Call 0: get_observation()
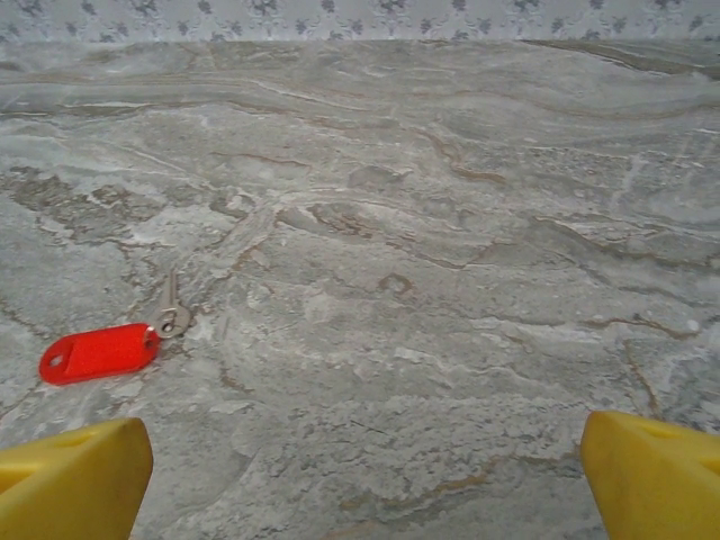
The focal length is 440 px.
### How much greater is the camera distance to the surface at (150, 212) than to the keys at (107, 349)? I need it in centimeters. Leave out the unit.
6.5

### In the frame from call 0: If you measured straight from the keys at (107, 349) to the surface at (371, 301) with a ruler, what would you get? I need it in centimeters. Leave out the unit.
11.1

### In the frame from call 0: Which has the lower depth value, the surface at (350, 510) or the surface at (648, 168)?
surface at (350, 510)

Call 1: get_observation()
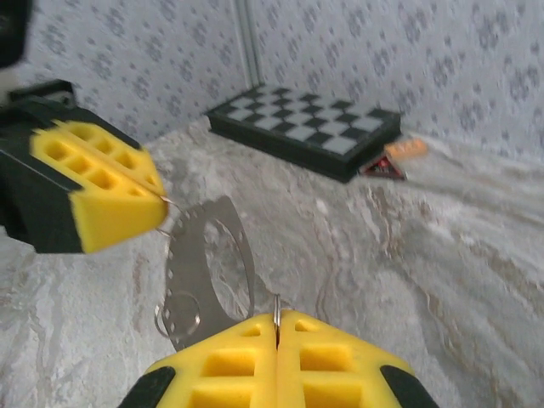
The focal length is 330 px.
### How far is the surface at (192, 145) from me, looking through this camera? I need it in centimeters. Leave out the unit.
68.2

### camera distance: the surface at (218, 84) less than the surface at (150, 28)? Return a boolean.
false

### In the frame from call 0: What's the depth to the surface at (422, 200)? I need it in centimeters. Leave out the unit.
23.7

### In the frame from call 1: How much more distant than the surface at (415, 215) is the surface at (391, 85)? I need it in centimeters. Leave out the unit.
18.7

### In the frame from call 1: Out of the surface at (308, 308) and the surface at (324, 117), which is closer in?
surface at (308, 308)

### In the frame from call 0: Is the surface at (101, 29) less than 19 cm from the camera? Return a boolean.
false

